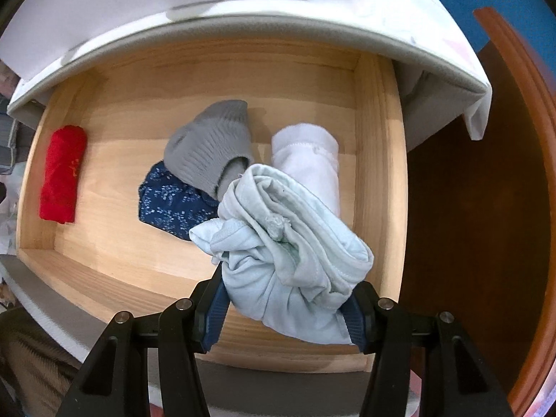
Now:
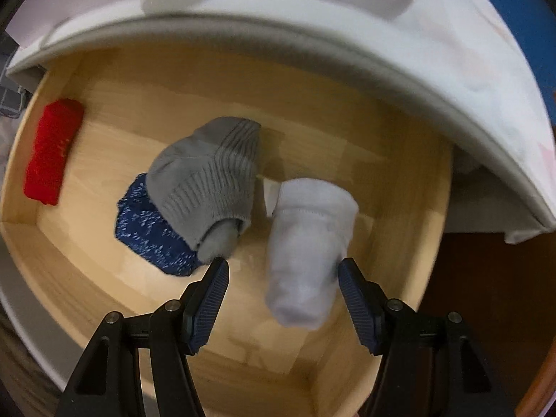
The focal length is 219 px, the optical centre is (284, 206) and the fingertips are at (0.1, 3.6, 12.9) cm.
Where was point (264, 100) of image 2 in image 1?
[245, 87]
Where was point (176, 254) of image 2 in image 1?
[197, 214]
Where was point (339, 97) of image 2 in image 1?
[302, 71]
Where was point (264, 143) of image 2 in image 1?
[252, 118]
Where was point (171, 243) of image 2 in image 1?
[192, 206]
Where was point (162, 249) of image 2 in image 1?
[184, 215]
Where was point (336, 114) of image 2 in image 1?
[302, 83]
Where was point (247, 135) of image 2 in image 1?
[238, 109]
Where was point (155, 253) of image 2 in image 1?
[178, 221]
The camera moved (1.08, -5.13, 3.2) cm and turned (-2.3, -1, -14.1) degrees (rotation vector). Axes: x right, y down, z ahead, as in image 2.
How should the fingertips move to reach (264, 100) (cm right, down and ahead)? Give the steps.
Match in image 1: (245, 87)
Lens distortion: too large to triangulate
Estimated depth ≈ 17.5 cm
Right of the camera ≈ -1.7 cm
Down from the camera ≈ -9.2 cm
From the fingertips = (right, down, depth) − fingertips = (-1.7, -9.2, 17.5) − (0.1, 3.6, 12.9) = (-1.8, -12.8, 4.6) cm
Is that point where the fingertips would close? no
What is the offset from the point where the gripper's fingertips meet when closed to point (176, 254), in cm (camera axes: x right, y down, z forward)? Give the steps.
Match in image 1: (197, 214)
Lens distortion: too large to triangulate
Estimated depth ≈ 13.6 cm
Right of the camera ≈ -7.5 cm
Down from the camera ≈ 3.3 cm
From the fingertips = (right, down, depth) − fingertips = (-7.5, 3.3, 13.6) − (0.1, 3.6, 12.9) = (-7.6, -0.3, 0.7) cm
Is that point where the fingertips would close? no
